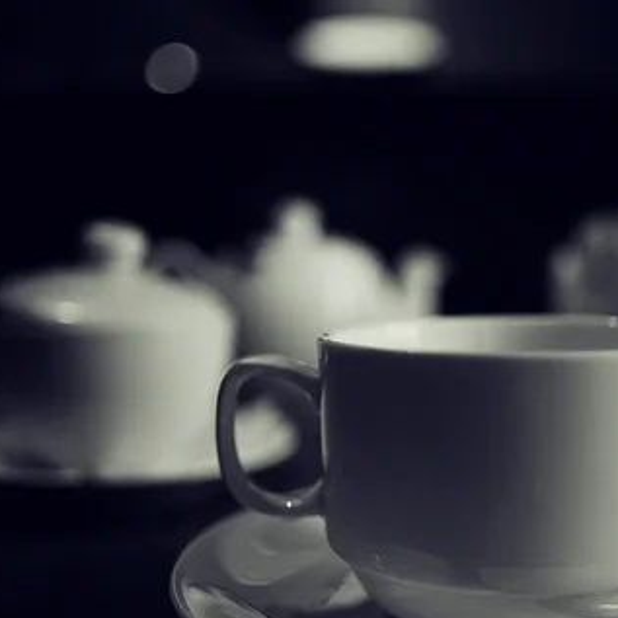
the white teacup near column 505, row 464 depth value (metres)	0.33
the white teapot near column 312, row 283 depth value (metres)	0.69
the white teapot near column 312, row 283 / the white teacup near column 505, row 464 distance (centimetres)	37
